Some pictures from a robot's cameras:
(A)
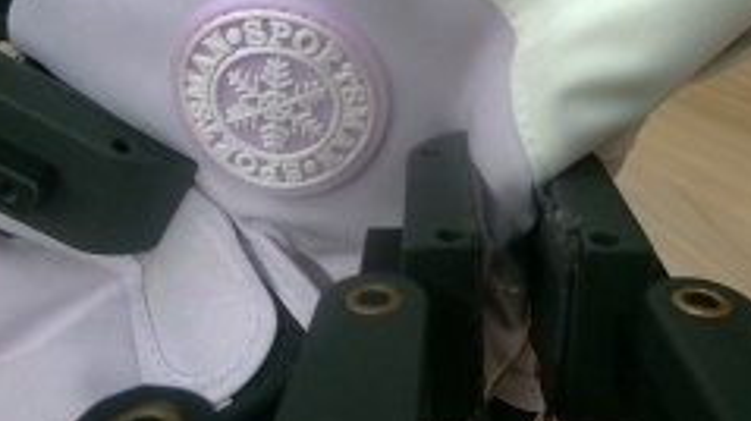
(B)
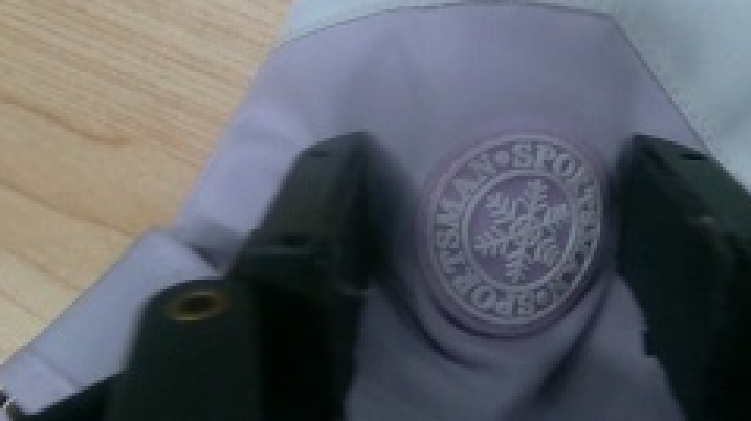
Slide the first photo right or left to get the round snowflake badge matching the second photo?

right

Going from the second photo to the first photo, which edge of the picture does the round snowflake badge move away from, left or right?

right

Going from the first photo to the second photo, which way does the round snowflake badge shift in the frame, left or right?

right

